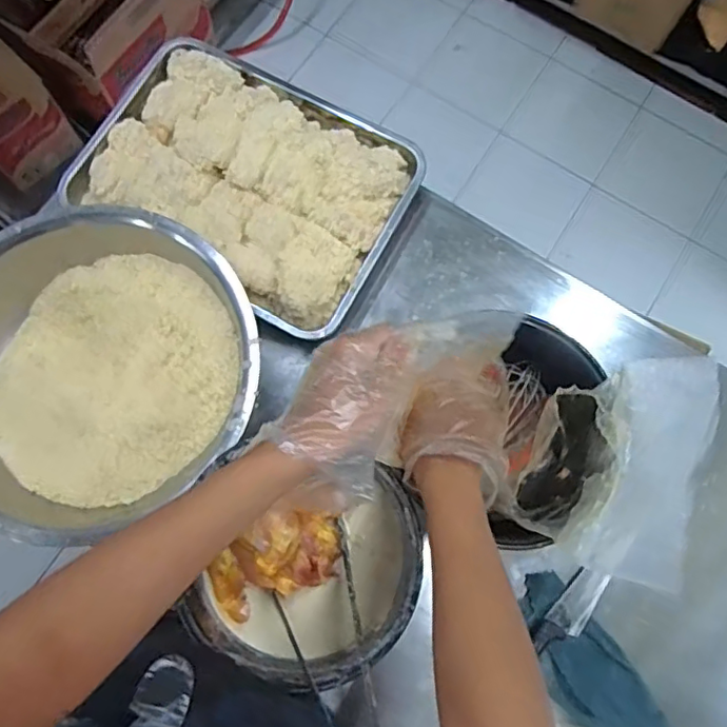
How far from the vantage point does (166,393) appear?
2.226 feet

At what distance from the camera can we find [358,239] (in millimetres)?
712

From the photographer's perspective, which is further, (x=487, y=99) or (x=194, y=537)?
(x=487, y=99)

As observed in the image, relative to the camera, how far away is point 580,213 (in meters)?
1.621

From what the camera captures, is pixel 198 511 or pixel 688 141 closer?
pixel 198 511

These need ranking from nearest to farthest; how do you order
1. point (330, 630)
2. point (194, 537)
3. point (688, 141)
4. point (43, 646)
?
point (43, 646) < point (194, 537) < point (330, 630) < point (688, 141)

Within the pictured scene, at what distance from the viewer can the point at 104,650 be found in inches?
14.22

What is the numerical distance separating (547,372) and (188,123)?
1.723ft

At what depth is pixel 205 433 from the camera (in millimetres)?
700

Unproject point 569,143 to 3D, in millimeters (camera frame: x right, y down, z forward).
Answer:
(559, -596, 1659)

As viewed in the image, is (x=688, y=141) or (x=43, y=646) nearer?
(x=43, y=646)

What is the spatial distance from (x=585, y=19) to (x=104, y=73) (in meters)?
1.212

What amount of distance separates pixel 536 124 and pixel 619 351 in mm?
1153

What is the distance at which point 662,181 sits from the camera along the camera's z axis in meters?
1.628

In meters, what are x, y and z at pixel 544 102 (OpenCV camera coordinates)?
(0.504, -0.727, 1.706)

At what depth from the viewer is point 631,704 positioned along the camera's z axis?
25.57 inches

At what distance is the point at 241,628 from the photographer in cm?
62.9

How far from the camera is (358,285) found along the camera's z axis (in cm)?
71.8

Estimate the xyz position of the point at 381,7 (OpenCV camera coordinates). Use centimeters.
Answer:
(5.3, -103.1, 177.4)

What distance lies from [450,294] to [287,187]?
23.5cm

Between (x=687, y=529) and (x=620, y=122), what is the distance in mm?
1331

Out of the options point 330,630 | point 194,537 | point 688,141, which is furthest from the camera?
point 688,141

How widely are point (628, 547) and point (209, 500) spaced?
505mm
